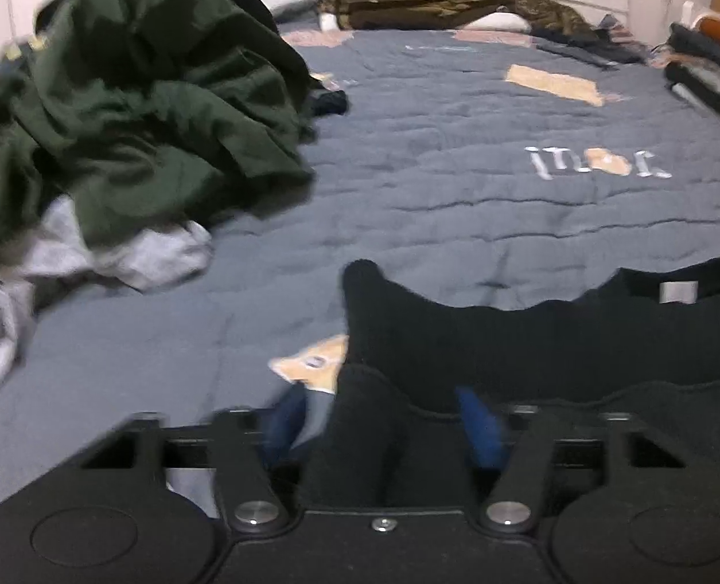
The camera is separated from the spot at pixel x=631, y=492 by 5.7 centimeters.
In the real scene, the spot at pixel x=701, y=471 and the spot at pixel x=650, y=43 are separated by 221.5 centimeters, point to point.
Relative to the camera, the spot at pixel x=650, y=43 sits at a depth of 140.5 centimeters.
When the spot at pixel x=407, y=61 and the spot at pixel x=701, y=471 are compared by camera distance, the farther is the spot at pixel x=407, y=61.
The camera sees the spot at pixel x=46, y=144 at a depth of 25.4 centimeters.
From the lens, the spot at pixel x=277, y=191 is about 37.5 centimeters away.
